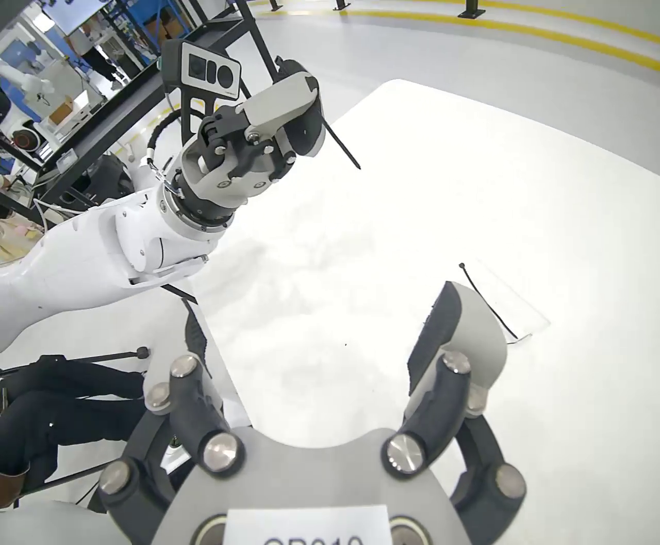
The depth offset of pixel (458,266) relative to pixel (454,484) is 3.3 in.
The depth offset of the table at (464,181) relative to pixel (564,372) is 5.0 in.
The depth offset of pixel (259,78) relative to pixel (467,182) is 67.3 in.
The real-world distance between the table at (464,181) and pixel (287,245) is approximately 11.2 in.
Relative to the camera, pixel (287,245) sits at a depth of 16.0 in.
The image puts pixel (581,176) at a depth of 11.7 in.
The distance from pixel (564,372) to pixel (454,484) is 5.9 in.
